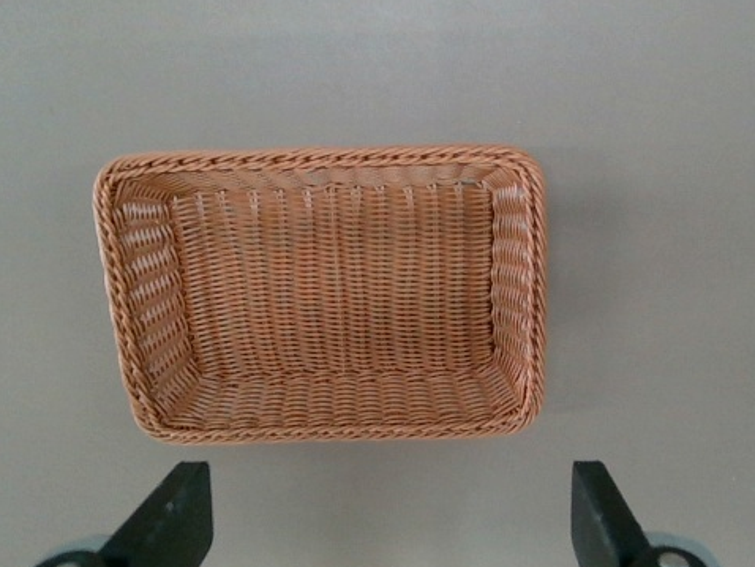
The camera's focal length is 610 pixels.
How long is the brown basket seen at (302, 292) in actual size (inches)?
13.4

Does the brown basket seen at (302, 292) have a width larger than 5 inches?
yep

